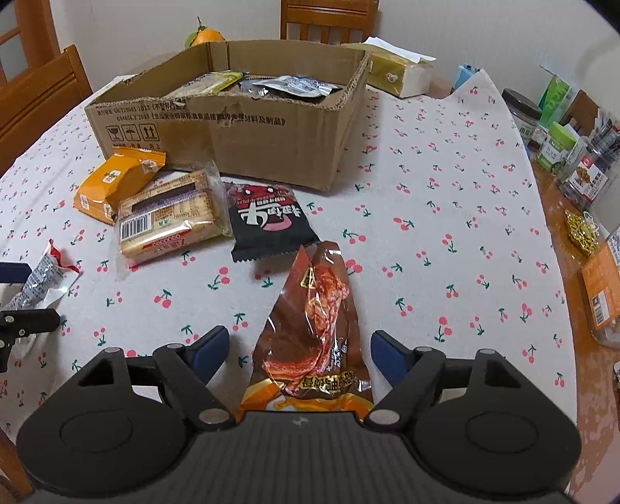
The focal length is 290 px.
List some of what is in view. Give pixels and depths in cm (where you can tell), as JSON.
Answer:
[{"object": "black packet", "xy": [267, 221], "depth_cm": 17.9}, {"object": "orange box", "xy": [603, 295]}, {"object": "tissue box", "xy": [399, 72], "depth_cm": 33.3}]

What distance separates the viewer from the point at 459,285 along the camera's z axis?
0.615ft

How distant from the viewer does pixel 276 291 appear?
0.597 feet

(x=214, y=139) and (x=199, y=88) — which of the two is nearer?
(x=214, y=139)

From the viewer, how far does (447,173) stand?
26.3 cm

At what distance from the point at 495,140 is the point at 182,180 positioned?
38.2cm

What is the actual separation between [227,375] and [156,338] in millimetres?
52

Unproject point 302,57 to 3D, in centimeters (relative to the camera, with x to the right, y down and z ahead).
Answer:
(0.3, -29.7, 33.4)

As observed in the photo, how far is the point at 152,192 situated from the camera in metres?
0.196

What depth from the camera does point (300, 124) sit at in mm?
179

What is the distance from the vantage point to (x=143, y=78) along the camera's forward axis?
253 millimetres

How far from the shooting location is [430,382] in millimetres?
70

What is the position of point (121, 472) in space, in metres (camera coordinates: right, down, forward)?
(-0.032, 0.037, 0.034)

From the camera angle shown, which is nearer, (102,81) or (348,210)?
(348,210)

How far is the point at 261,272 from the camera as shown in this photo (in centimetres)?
18.9

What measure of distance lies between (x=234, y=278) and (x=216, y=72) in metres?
0.371

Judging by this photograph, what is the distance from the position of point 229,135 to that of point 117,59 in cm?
178.5

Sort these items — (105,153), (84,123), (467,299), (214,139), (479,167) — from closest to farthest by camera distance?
(467,299)
(214,139)
(105,153)
(479,167)
(84,123)
